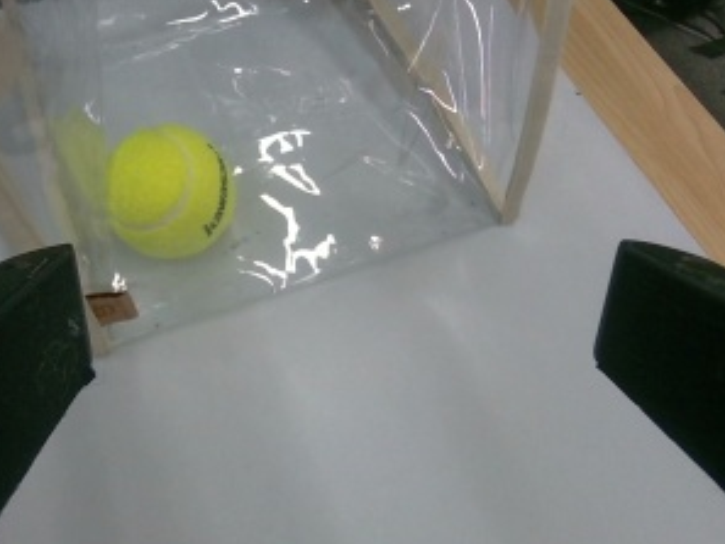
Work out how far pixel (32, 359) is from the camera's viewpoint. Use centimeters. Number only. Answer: 7.0
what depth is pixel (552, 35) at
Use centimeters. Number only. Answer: 22.3
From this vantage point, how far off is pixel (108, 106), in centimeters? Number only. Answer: 31.5
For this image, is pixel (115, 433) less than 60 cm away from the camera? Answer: yes
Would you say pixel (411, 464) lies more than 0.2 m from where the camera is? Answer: yes
